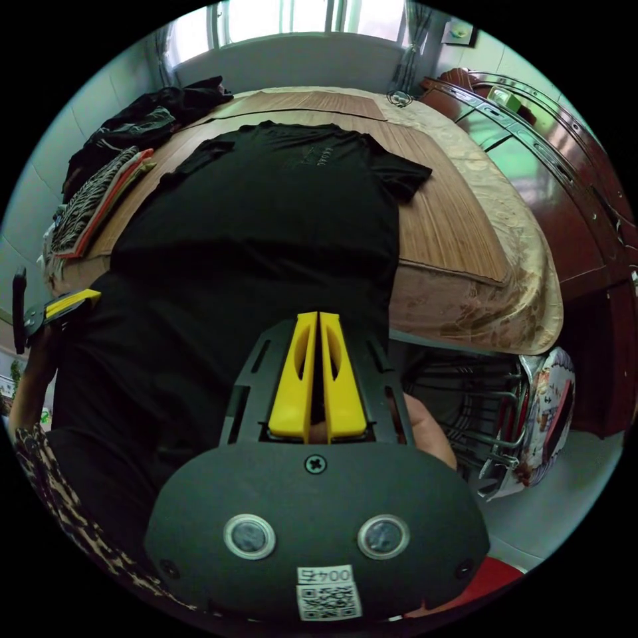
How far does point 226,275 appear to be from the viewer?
250 millimetres

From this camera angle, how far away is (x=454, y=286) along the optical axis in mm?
267

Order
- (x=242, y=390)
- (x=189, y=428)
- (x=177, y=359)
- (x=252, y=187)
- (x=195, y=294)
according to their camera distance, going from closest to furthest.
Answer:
(x=242, y=390) → (x=189, y=428) → (x=177, y=359) → (x=195, y=294) → (x=252, y=187)

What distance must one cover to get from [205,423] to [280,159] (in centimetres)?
52.7

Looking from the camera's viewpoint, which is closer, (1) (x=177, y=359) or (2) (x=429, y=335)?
(1) (x=177, y=359)

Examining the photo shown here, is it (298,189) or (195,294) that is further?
(298,189)

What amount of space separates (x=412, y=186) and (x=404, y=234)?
16.5 cm

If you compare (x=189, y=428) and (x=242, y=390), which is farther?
(x=189, y=428)

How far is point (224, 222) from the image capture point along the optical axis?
0.861 feet

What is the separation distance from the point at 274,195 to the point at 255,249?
12.7cm

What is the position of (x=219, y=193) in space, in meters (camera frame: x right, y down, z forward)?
(-0.206, -0.260, 0.286)

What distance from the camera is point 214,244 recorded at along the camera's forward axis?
25.2 cm

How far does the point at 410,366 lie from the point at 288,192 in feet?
2.86

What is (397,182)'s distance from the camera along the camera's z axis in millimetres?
306

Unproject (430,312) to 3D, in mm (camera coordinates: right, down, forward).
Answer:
(199, -18, 302)

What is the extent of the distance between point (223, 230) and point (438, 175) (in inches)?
22.68

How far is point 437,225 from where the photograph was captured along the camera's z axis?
0.957 feet

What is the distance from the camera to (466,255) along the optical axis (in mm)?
269

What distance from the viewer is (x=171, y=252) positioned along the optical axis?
9.82 inches

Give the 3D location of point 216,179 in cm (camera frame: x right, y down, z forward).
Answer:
(-23.5, -32.2, 30.2)

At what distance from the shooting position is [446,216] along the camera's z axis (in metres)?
0.30

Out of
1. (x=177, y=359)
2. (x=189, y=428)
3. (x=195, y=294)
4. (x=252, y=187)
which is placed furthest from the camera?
(x=252, y=187)

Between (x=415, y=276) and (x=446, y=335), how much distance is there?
171 millimetres
